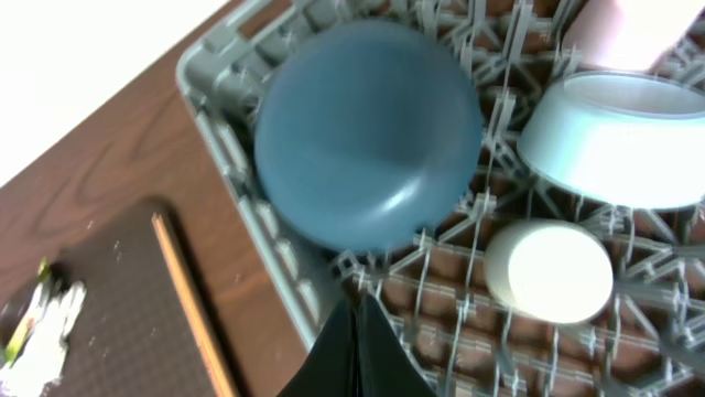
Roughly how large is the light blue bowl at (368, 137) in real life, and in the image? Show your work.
Real size: about 17.9 cm
Edge pixels: (316, 241), (420, 33)
Size in pixels = sqrt((420 - 316)^2 + (241 - 33)^2) = 233 px
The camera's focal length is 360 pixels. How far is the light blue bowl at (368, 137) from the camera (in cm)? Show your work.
Distance from the camera = focal length * real size / size in pixels = 360 * 17.9 / 233 = 27.7 cm
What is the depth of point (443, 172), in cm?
25.0
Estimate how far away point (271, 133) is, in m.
0.299
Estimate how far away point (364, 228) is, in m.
0.268
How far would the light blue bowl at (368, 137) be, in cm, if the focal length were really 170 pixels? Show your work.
Distance from the camera = focal length * real size / size in pixels = 170 * 17.9 / 233 = 13.1 cm
